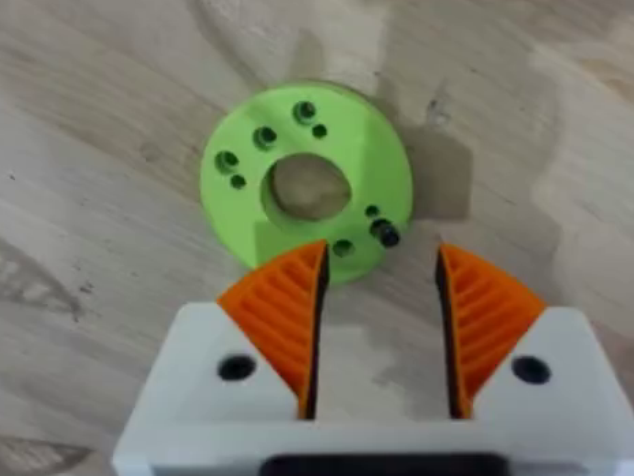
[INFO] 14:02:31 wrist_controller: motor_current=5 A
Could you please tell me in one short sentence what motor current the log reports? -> The log reports a motor current of 5 A.
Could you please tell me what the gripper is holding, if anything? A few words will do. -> Nothing, it is empty
Is point (123, 426) more remote from the camera than the small dark screw at (386, 235)? -> yes
When you look at this picture and think about how far things are from the camera, which would you say is nearer, point (285, 117) or point (325, 206)? Answer in a sentence. -> Of point (325, 206) and point (285, 117), the one nearer the lens is point (285, 117).
Say whether the lime disc at (306, 183) sits closer to the lens than point (162, 333) does. -> yes
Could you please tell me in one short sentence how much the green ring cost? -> I can't tell the green ring's price from the photo.
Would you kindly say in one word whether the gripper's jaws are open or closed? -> Open
